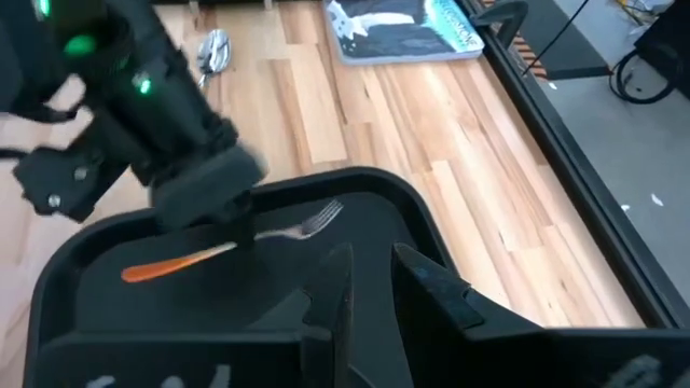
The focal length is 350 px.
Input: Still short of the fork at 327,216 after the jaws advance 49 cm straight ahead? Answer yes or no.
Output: no
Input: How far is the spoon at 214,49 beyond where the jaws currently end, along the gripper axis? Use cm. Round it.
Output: roughly 39 cm
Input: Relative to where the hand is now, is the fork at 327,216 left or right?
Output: left
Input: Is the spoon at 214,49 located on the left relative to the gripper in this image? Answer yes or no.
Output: yes
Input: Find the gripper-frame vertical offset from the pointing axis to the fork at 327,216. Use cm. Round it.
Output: 9 cm down
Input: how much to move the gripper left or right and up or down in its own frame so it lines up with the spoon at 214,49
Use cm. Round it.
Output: 18 cm to the left; 8 cm up
